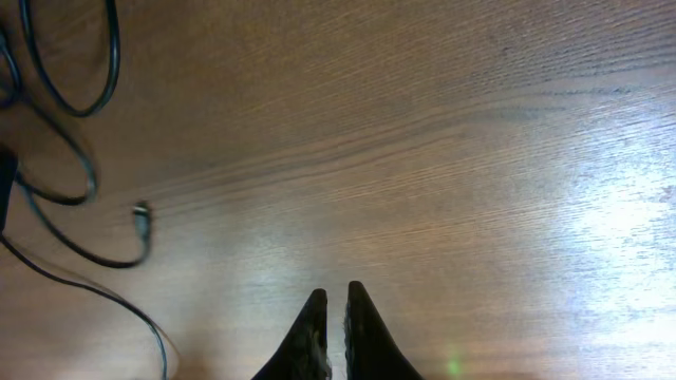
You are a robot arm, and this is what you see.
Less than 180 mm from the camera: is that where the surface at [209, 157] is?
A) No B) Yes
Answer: A)
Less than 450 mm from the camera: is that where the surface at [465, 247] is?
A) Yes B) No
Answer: A)
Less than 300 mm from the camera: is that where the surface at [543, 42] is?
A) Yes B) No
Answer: A)
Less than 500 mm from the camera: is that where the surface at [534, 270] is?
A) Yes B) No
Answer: A)
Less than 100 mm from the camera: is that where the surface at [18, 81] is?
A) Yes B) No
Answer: B)
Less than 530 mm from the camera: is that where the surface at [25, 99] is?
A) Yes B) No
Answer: A)
